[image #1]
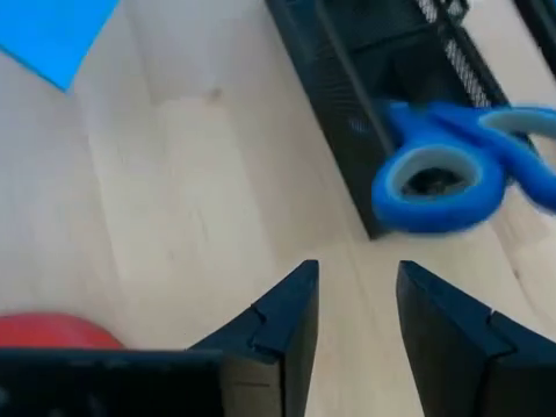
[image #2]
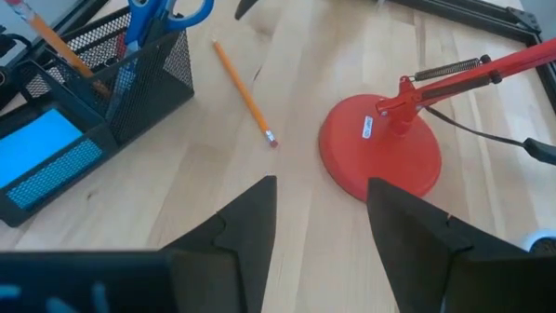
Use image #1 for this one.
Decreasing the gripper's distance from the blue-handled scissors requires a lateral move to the right.
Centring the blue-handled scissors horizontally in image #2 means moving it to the right.
